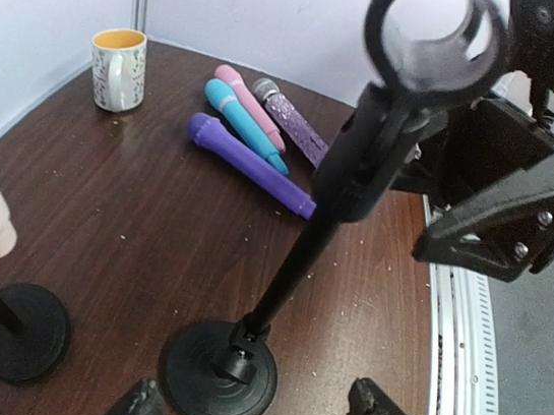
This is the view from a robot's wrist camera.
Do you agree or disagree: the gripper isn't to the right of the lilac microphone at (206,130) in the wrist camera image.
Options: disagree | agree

disagree

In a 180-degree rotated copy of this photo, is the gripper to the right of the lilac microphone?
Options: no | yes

no

